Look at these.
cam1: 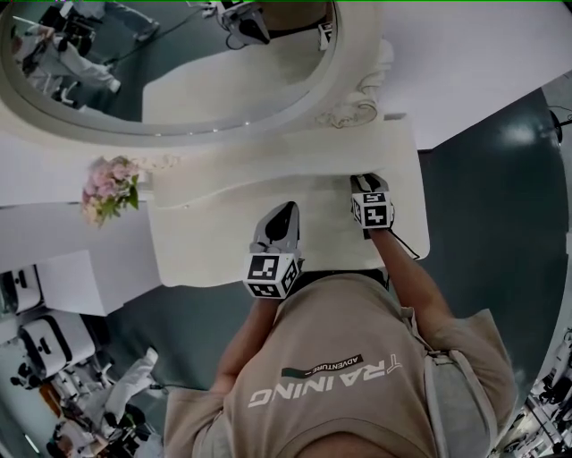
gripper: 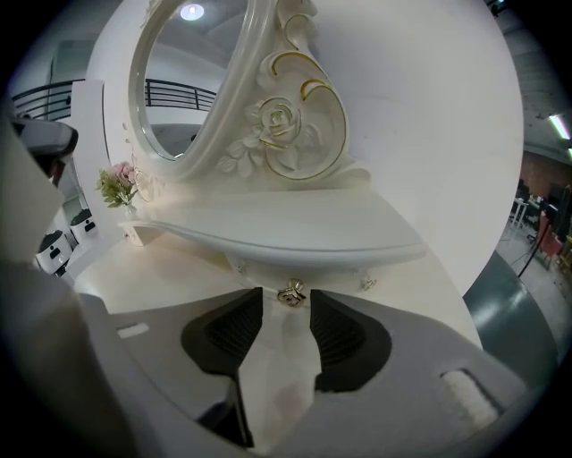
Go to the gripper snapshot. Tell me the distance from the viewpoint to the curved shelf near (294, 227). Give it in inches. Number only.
4.2

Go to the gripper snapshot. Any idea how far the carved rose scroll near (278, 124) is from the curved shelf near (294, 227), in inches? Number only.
5.1

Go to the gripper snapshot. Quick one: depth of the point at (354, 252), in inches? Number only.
2.9

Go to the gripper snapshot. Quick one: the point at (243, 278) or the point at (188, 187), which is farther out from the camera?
point at (188, 187)

